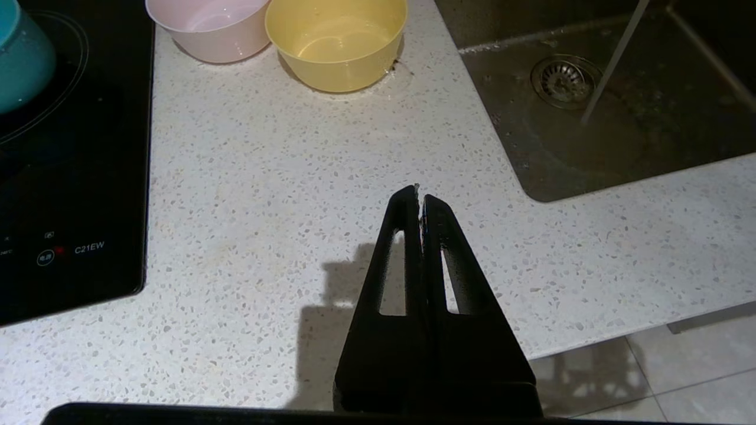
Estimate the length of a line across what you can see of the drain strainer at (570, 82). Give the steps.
Real size ≈ 10.5 cm
Opposite edges: (535, 66), (592, 93)
Apparent size = √((592 − 535)² + (93 − 66)²) = 63 px
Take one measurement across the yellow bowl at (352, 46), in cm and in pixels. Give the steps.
Real size ≈ 10.8 cm
Opposite edges: (276, 46), (398, 46)
Apparent size = 398 − 276 = 122 px
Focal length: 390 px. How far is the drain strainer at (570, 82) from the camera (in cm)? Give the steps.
Distance = focal length × real size / apparent size = 390 × 10.5 / 63 = 65.0 cm
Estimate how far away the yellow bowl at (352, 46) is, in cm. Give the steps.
Distance = focal length × real size / apparent size = 390 × 10.8 / 122 = 34.5 cm
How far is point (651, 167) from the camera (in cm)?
56.2
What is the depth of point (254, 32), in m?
0.35
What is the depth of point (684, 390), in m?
0.92
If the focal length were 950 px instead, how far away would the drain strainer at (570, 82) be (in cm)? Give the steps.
Distance = focal length × real size / apparent size = 950 × 10.5 / 63 = 158.3 cm
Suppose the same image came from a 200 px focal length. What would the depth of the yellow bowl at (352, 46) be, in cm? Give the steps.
Distance = focal length × real size / apparent size = 200 × 10.8 / 122 = 17.7 cm
